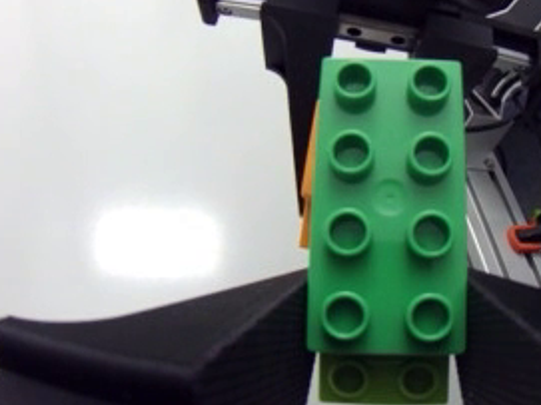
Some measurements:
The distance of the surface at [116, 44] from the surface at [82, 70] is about 62 mm.
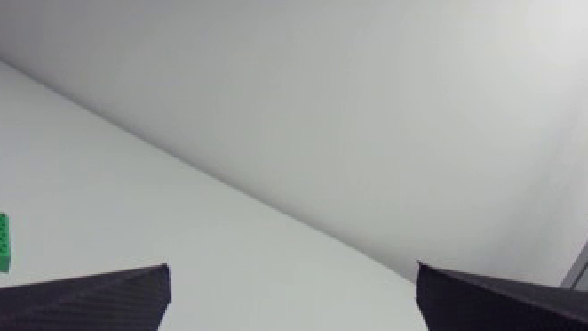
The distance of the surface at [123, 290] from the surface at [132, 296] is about 5 mm.
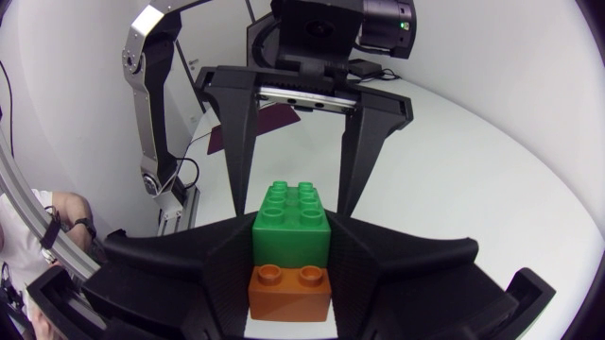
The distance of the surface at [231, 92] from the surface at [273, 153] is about 476 mm.
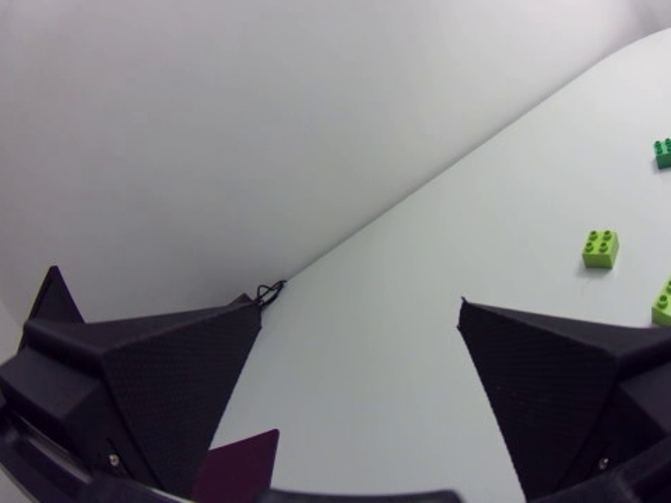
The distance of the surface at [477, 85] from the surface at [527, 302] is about 603 mm.
